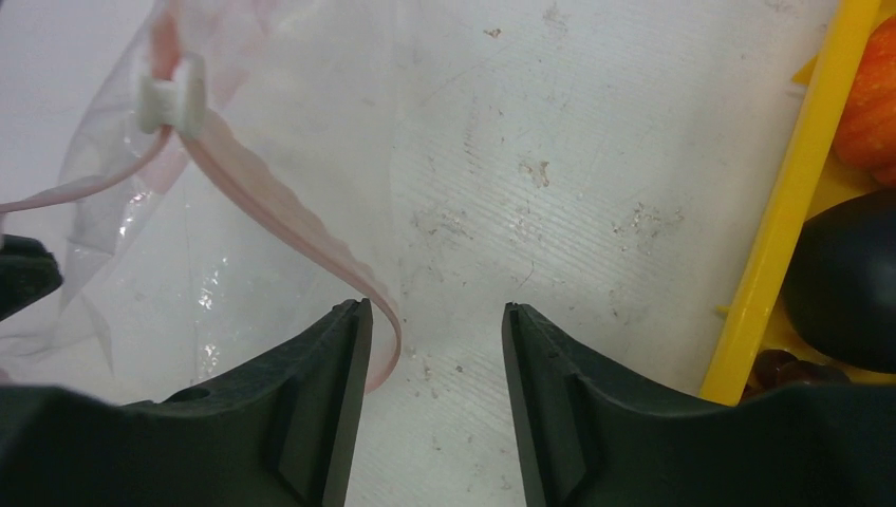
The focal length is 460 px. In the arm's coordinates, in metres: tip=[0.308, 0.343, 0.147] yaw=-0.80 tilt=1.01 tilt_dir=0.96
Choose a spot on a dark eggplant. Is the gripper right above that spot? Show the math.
Dark eggplant: at (845, 285)
Spot straight below the gripper: (501, 307)
Offset right in the picture: about 0.146 m
Offset up in the picture: about 0.009 m
Picture right, in the arm's axes = (cos(yaw), sin(yaw)) = (cos(-0.80), sin(-0.80)) = (0.697, -0.717)
Picture up, in the arm's axes = (-sin(yaw), cos(yaw)) = (0.717, 0.697)
Move = offset right * picture right + offset up * picture up = 0.146 * (0.697, -0.717) + 0.009 * (0.717, 0.697) = (0.108, -0.098) m
New position = tip + move = (0.308, 0.343) + (0.108, -0.098) = (0.416, 0.245) m
Distance to move = sqrt(0.108^2 + (-0.098)^2) = 0.146 m
Lined up (within 0.02 m)? 0.146 >= 0.02, so no
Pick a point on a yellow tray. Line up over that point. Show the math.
Yellow tray: at (798, 201)
Spot straight below the gripper: (501, 307)
Offset right in the picture: about 0.133 m
Offset up in the picture: about 0.044 m
Picture right, in the arm's axes = (cos(yaw), sin(yaw)) = (cos(-0.80), sin(-0.80)) = (0.697, -0.717)
Picture up, in the arm's axes = (-sin(yaw), cos(yaw)) = (0.717, 0.697)
Move = offset right * picture right + offset up * picture up = 0.133 * (0.697, -0.717) + 0.044 * (0.717, 0.697) = (0.124, -0.065) m
New position = tip + move = (0.308, 0.343) + (0.124, -0.065) = (0.432, 0.278) m
Distance to move = sqrt(0.124^2 + (-0.065)^2) = 0.140 m
Already lined up (within 0.02 m)? 0.140 >= 0.02, so no
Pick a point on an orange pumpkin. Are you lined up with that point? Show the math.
Orange pumpkin: at (872, 100)
Spot straight below the gripper: (501, 307)
Offset right in the picture: about 0.168 m
Offset up in the picture: about 0.088 m
Picture right, in the arm's axes = (cos(yaw), sin(yaw)) = (cos(-0.80), sin(-0.80)) = (0.697, -0.717)
Picture up, in the arm's axes = (-sin(yaw), cos(yaw)) = (0.717, 0.697)
Move = offset right * picture right + offset up * picture up = 0.168 * (0.697, -0.717) + 0.088 * (0.717, 0.697) = (0.180, -0.059) m
New position = tip + move = (0.308, 0.343) + (0.180, -0.059) = (0.488, 0.284) m
Distance to move = sqrt(0.180^2 + (-0.059)^2) = 0.189 m
Lined up (within 0.02 m)? 0.189 >= 0.02, so no
